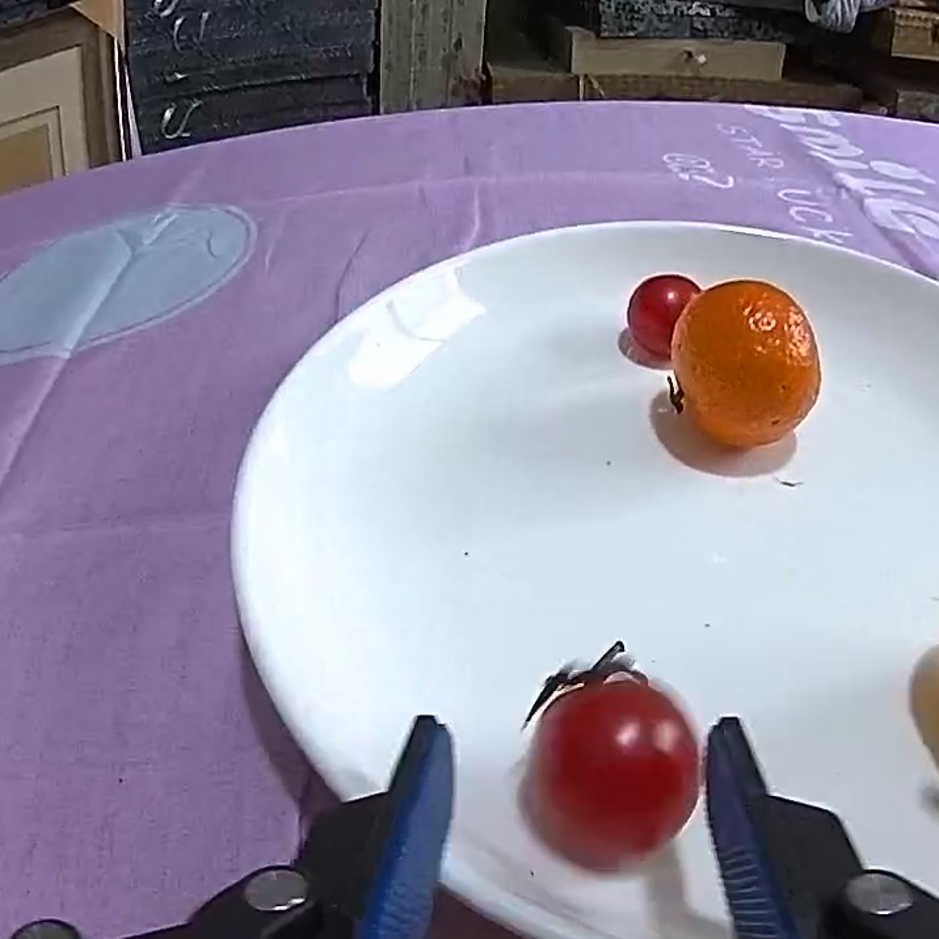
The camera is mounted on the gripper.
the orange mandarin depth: 8.3 in
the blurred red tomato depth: 5.4 in
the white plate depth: 8.7 in
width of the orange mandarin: 1.6 in
